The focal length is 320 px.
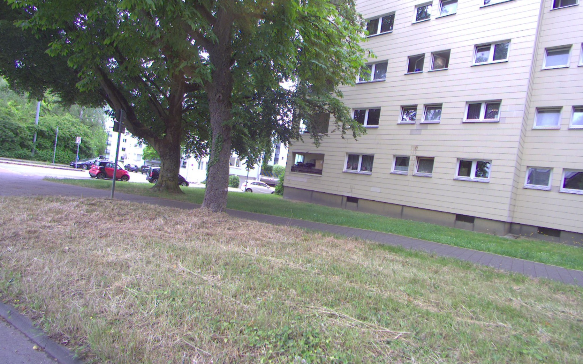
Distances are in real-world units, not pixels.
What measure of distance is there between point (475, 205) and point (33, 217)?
15.9 meters

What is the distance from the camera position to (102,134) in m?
53.0

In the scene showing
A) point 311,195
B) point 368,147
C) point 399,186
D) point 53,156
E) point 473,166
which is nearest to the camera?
point 473,166

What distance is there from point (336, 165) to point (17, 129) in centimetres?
3611

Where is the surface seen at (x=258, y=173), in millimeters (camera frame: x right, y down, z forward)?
(-5095, -1305, 48443)

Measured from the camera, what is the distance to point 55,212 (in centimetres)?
633

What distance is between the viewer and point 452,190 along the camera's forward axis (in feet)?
50.0

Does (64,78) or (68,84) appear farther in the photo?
(64,78)

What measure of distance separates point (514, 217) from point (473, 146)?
12.2 ft

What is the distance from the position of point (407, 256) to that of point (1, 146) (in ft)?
140

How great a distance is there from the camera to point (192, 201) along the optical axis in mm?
13180

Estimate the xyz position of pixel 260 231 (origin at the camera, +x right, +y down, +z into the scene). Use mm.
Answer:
(-669, 1021, 6653)

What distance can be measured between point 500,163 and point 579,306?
11112 mm

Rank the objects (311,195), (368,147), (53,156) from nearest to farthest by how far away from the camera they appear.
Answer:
(368,147), (311,195), (53,156)

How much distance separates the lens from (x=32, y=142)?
3576cm

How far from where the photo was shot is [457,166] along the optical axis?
602 inches

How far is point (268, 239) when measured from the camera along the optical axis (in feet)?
19.5

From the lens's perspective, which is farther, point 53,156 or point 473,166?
point 53,156

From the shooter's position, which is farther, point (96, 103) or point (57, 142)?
point (57, 142)

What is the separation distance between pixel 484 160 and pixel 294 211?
9019 millimetres

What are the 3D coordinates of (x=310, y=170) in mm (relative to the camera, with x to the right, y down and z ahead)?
(1279, -713, 21391)

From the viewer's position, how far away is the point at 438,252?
7.41 meters

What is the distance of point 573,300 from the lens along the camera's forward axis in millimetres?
4784
